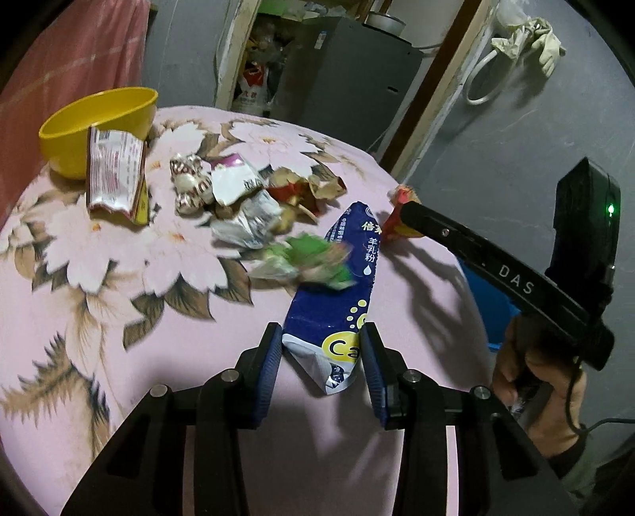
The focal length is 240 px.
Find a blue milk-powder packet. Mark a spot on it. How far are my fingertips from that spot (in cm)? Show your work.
Where the fingertips would meet: pixel (318, 331), depth ≈ 13.1 cm
Blue milk-powder packet: pixel (325, 319), depth ≈ 12.0 cm
Forward = object depth - fingertip depth = 12.0 - 13.1 = -1.1 cm
Right of the fingertips ≈ 0.3 cm
Down from the fingertips ≈ -0.9 cm
Straight-line distance = √(forward² + right² + down²) = √((-1.1)² + 0.3² + (-0.9)²) = 1.5 cm
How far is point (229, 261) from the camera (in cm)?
14.9
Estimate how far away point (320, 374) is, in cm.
10.6
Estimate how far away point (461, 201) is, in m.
0.783
